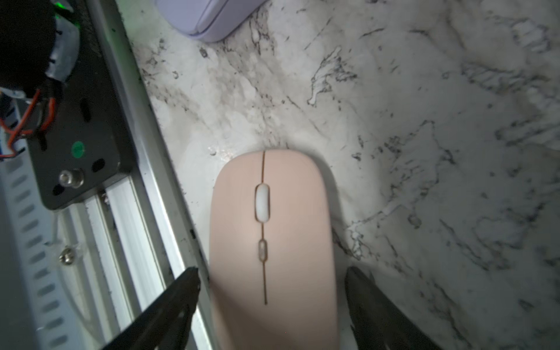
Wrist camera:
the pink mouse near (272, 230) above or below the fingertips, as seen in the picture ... above
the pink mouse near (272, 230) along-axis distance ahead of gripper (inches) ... 0.2
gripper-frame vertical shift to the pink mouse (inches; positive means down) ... -1.0
